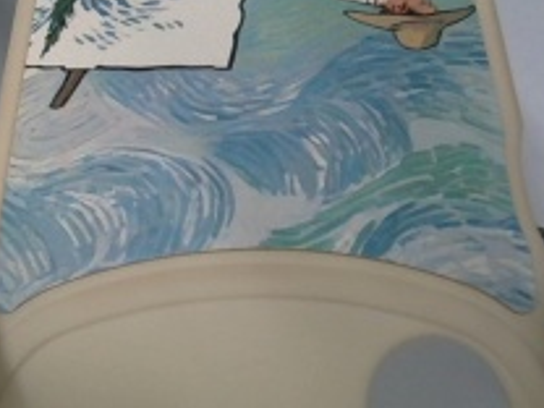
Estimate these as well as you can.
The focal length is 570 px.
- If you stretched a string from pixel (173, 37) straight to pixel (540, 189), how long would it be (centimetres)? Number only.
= 14.9
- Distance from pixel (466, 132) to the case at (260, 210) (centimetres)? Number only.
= 2.8
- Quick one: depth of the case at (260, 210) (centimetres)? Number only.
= 6.9
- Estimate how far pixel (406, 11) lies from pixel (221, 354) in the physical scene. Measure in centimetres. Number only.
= 5.3
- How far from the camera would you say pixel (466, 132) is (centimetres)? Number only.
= 7.6
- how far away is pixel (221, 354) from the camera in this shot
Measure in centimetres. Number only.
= 6.3
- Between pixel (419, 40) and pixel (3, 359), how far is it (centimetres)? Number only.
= 6.7
